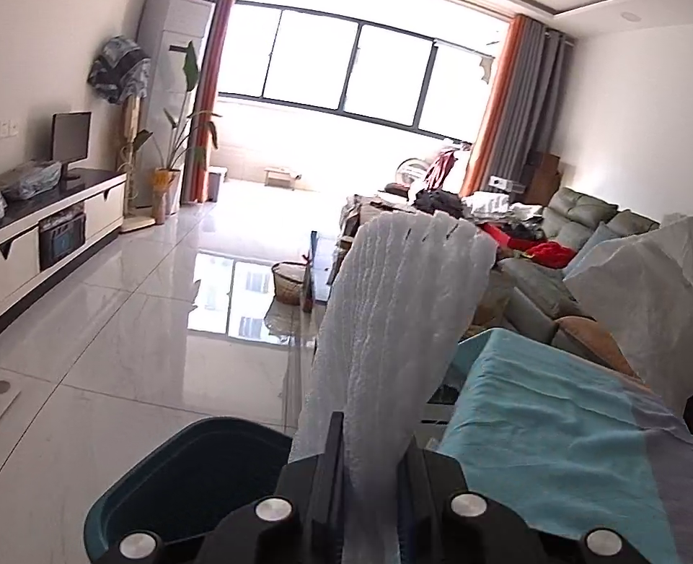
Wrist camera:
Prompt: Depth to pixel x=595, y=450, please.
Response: I'd estimate 33.3 centimetres.

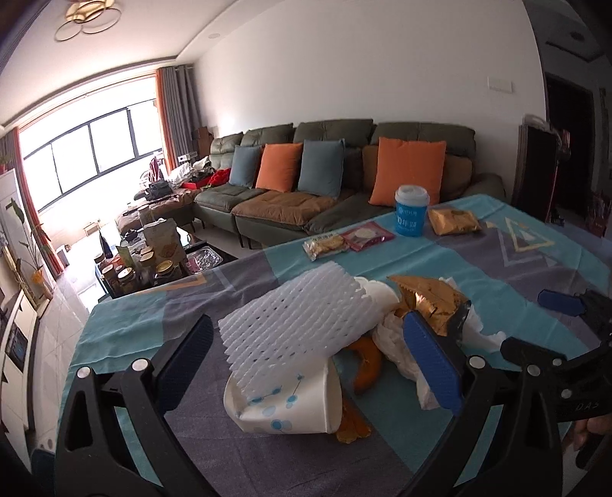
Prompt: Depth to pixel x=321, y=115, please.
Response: I'd estimate 181.4 centimetres.

